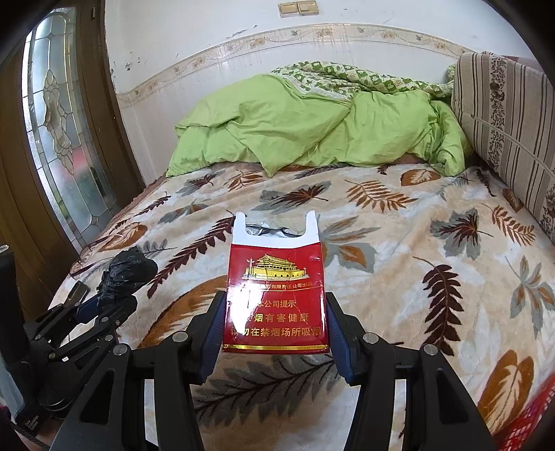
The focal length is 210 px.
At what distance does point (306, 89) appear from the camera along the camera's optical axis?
574mm

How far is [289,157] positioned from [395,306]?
1.617 feet

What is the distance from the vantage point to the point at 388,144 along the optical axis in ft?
1.67

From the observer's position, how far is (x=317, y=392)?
0.15 metres

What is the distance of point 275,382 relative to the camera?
0.527 feet

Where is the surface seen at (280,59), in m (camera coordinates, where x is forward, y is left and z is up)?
(0.683, -0.031, 0.787)

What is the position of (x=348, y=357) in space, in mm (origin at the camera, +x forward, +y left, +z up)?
(70, -29, -46)

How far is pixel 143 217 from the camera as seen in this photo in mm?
528

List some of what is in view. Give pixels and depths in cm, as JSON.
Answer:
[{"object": "opened red cigarette pack", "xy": [276, 298], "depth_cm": 11.2}, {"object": "leaf-print blanket", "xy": [416, 250], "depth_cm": 25.9}]

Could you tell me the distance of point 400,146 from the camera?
506 millimetres

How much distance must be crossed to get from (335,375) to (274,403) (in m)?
0.06

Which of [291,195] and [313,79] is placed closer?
[291,195]

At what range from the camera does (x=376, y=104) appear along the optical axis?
530 millimetres

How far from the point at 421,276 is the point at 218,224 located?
1.177 feet

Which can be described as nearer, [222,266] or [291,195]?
[222,266]

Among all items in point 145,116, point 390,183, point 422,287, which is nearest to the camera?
point 422,287

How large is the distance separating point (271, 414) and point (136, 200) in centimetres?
82.5

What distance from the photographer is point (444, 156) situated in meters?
0.42
